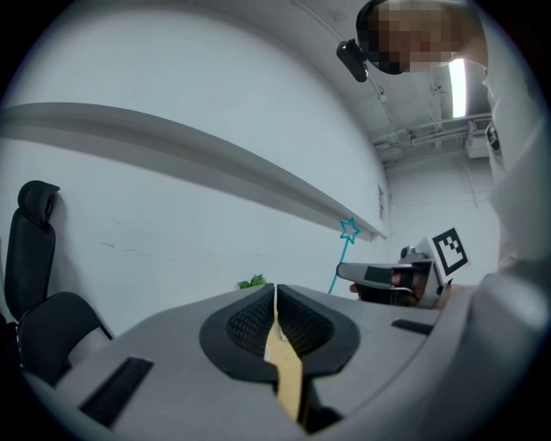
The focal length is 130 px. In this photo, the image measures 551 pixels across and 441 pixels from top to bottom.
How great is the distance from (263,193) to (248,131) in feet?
1.112

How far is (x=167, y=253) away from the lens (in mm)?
452

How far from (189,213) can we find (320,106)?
1.361 metres

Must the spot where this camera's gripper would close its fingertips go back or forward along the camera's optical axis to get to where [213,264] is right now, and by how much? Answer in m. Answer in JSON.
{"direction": "forward", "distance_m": 0.454}

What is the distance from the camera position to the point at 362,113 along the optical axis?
59.44 inches

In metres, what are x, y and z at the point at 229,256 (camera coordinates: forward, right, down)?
(0.609, -0.229, 0.179)

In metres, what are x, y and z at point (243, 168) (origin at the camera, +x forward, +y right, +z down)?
(0.666, -0.177, -0.281)

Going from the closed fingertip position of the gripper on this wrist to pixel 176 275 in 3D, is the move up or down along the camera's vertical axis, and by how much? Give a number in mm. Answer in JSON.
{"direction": "down", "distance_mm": 189}

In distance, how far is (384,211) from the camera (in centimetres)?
195.9

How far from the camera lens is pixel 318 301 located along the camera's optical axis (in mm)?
76

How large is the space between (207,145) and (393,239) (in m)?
3.106

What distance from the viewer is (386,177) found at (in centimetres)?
235.4

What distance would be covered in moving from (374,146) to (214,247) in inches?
125.12

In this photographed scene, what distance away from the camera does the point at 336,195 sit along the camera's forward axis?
2.955 feet

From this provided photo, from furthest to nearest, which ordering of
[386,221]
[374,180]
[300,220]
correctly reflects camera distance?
[386,221] > [374,180] > [300,220]

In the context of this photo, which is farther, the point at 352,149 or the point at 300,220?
the point at 352,149

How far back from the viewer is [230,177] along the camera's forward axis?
2.060ft

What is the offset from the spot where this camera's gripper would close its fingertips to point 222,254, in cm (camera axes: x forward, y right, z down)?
(48.1, -26.5, 11.3)

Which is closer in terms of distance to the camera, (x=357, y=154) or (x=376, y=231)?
(x=357, y=154)

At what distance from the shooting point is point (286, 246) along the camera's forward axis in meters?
0.818

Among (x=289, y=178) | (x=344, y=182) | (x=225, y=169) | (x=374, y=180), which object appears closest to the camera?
(x=225, y=169)

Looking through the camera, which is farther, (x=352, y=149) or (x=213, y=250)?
(x=352, y=149)

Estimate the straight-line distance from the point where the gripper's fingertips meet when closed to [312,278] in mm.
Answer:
986

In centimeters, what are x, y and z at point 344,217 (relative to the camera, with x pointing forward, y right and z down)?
(127.2, 72.5, -2.8)

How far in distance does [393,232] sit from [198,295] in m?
3.110

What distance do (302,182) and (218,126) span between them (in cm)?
50.7

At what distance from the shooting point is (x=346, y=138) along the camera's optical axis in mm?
1176
